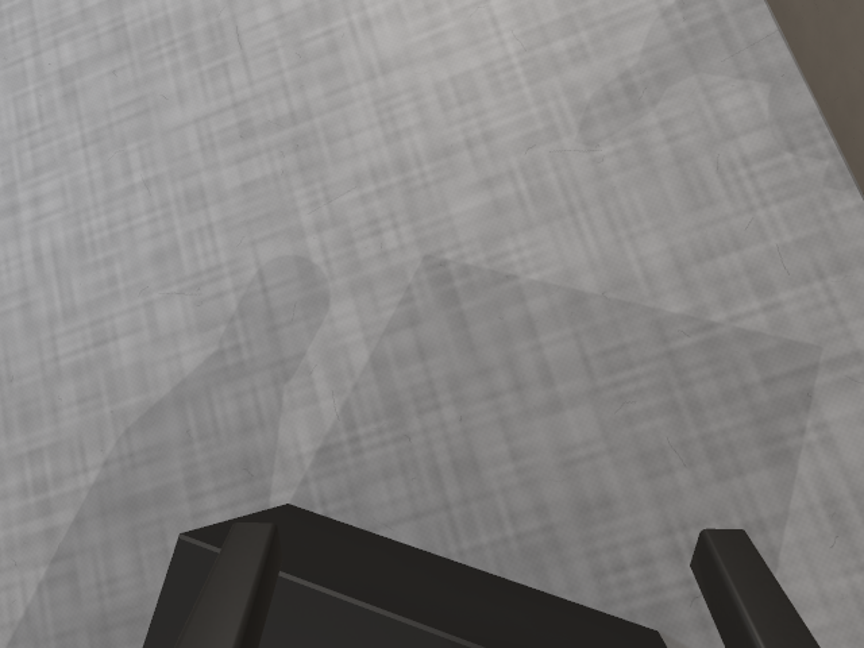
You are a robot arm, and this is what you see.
- Up or down, and how much, to bring the fingers in line with point [717, 288] in the wrist camera picture in cm?
- up: 0.5 centimeters
- Sighting down the gripper, is point [308, 385] within 4.3 centimeters of that line? Return a boolean.
- false
- How far is point [219, 42] from the fingertips, broken down into sideways, up-down and forward-back in cm?
- left: 10.2 centimeters, up: 7.2 centimeters and forward: 19.9 centimeters
- Should you shift left or right to be lined up with point [717, 288]?
- right
- How far is point [308, 385] beyond where the jaws currently end, along the gripper axis in cm?
- 10.2 centimeters
- How far is it, along the gripper's heading, from the fingertips to point [717, 288] in cm?
- 10.3 centimeters
